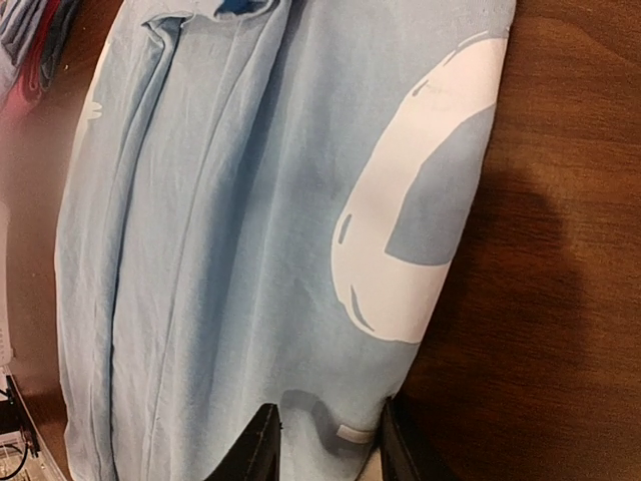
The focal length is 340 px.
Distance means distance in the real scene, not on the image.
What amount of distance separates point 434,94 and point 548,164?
37mm

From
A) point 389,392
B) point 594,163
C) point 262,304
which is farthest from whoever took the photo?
point 262,304

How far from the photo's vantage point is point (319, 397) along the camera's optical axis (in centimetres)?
10.2

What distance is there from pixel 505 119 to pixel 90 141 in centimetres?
23.0

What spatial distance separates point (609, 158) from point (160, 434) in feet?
0.71

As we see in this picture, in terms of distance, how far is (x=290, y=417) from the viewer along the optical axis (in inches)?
4.22

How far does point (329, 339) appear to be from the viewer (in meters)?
0.10

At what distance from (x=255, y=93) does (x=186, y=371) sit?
0.12 metres

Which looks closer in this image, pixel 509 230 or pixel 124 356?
pixel 509 230

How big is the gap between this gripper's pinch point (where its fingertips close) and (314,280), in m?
0.04

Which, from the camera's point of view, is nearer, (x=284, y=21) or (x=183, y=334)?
(x=284, y=21)

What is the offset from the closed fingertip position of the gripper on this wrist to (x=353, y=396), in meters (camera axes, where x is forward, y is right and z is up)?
(0.004, 0.007, 0.007)

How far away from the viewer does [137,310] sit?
15.4cm

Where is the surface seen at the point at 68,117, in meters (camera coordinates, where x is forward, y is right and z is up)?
(0.238, -0.238, 0.112)

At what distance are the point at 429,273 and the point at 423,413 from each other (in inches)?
1.68

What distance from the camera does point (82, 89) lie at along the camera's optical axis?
227 millimetres

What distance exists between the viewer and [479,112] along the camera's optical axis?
0.08 metres

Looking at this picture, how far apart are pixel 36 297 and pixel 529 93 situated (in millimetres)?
434

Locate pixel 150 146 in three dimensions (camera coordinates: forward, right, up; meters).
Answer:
(0.154, -0.089, 0.047)

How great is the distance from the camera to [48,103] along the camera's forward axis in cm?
29.1

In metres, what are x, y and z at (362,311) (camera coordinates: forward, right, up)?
(0.095, 0.010, -0.021)

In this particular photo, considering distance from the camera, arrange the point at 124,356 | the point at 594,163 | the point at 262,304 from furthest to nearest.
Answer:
the point at 124,356
the point at 262,304
the point at 594,163

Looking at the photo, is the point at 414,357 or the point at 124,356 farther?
the point at 124,356

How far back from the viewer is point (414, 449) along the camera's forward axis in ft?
0.21

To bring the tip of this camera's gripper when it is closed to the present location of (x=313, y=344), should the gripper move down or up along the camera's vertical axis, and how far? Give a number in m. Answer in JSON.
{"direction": "up", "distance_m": 0.021}

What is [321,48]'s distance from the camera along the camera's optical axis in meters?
0.11

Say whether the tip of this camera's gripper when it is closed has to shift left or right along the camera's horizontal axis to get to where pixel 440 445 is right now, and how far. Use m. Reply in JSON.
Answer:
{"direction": "right", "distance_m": 0.033}
